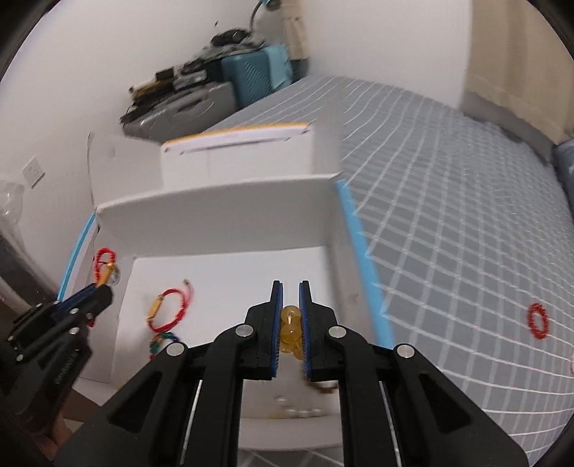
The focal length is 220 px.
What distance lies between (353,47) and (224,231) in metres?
1.130

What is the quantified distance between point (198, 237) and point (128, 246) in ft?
0.447

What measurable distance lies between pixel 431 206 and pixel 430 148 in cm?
30.2

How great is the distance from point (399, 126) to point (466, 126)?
35.8 centimetres

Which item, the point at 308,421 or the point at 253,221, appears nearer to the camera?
the point at 308,421

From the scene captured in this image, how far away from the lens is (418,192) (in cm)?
40.9

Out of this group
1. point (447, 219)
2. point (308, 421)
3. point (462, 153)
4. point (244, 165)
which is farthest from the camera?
point (462, 153)

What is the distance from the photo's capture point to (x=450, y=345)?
0.659 feet

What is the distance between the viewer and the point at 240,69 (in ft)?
2.362

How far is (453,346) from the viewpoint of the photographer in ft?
0.652

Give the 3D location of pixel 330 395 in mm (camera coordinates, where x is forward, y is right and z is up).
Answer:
(187, 39, -172)

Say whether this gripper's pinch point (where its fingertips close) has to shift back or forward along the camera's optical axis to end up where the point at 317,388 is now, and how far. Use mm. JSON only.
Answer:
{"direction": "forward", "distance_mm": 64}

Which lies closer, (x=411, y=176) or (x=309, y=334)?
(x=309, y=334)

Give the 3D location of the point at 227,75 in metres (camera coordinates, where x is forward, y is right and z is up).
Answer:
(0.748, -0.283, 0.681)

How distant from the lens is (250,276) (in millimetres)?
287

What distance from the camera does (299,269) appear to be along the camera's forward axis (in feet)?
0.954

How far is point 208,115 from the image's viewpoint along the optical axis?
2.368ft

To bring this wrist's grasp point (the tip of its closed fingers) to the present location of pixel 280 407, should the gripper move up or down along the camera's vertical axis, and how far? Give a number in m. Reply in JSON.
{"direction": "down", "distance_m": 0.148}

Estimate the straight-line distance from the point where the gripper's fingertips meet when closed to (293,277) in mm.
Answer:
156

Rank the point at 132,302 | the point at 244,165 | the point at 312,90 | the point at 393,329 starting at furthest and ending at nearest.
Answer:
the point at 312,90, the point at 244,165, the point at 132,302, the point at 393,329

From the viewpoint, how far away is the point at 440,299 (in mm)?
246

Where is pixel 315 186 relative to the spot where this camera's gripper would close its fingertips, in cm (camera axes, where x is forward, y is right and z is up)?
(10.1, 2.2, 8.7)

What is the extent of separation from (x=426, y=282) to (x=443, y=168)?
389mm

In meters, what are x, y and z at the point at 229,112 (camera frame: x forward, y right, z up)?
(0.798, -0.265, 0.503)

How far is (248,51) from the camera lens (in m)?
0.738

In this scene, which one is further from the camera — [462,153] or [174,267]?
[462,153]

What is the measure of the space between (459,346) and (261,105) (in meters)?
0.946
